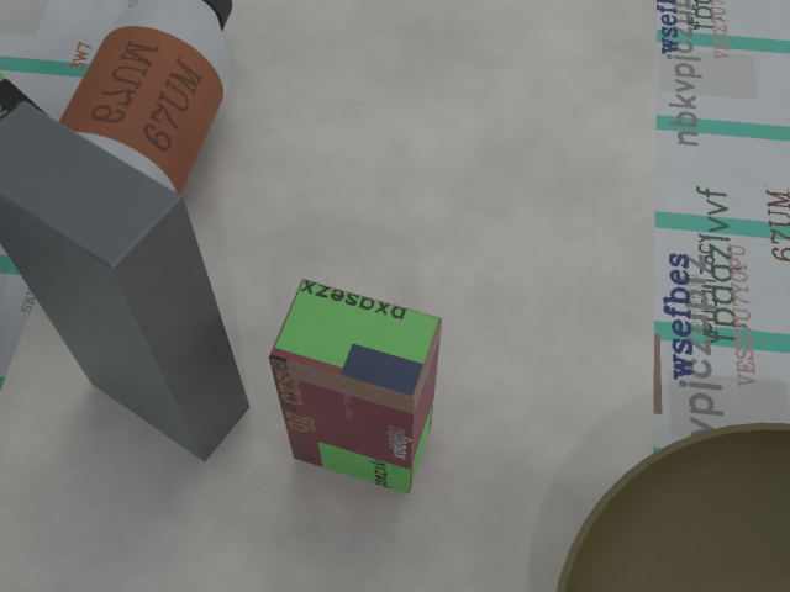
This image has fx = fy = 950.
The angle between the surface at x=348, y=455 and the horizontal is 90 degrees.
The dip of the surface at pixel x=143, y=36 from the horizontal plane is 0 degrees.
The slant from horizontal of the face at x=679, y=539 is 32 degrees.
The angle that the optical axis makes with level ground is 60 degrees.
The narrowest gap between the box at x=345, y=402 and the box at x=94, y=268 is 2.3 cm.
